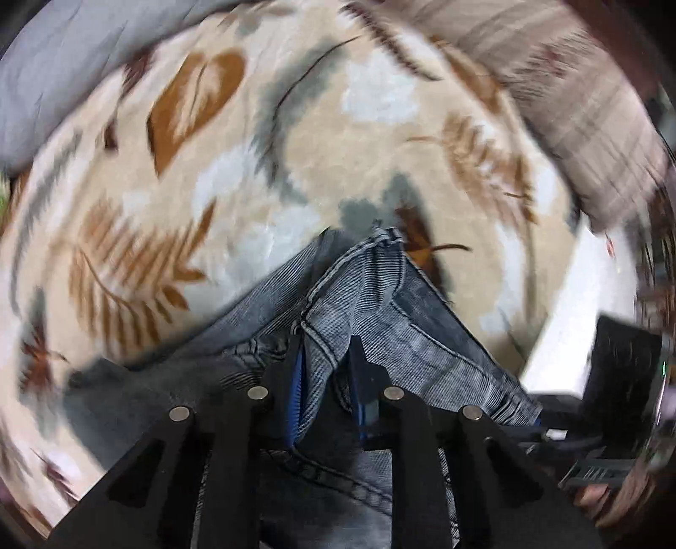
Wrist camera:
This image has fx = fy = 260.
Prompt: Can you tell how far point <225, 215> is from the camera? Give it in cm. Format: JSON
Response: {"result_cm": 17.1}

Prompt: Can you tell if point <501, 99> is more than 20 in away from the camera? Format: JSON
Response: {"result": false}

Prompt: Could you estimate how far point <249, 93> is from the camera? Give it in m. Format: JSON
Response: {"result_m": 0.196}

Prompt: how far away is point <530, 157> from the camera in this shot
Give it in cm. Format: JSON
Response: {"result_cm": 21.7}

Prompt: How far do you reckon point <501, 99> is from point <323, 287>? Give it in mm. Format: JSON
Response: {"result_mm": 334}

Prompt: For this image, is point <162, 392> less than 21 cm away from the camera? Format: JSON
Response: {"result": true}

